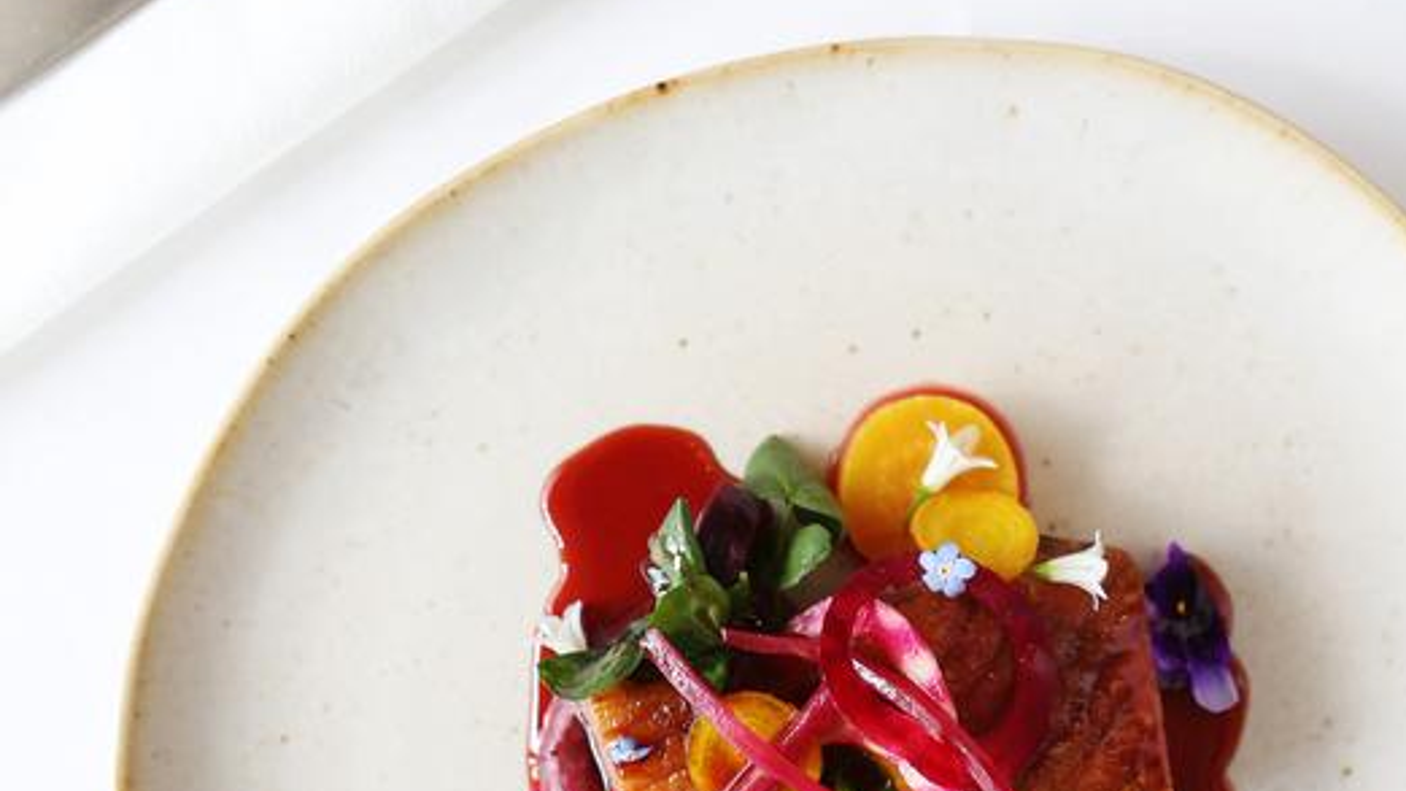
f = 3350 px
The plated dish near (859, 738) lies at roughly 586 mm from the camera.
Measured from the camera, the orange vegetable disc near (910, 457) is 617 mm away.
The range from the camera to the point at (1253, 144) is 608 mm.
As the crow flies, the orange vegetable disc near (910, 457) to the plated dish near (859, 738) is 56 mm.
